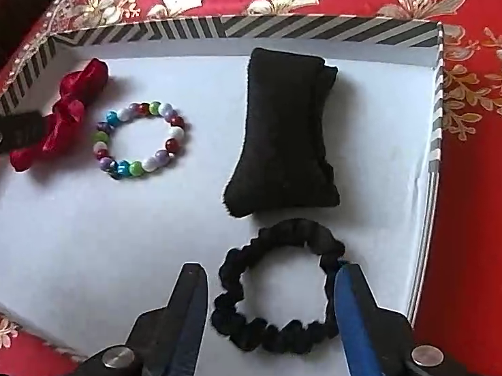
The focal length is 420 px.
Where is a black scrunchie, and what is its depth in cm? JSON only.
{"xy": [254, 334], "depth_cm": 17.3}
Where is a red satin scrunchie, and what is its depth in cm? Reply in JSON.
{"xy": [80, 85], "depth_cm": 29.3}
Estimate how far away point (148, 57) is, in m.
0.325
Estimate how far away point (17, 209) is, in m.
0.274
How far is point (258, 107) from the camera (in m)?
0.220
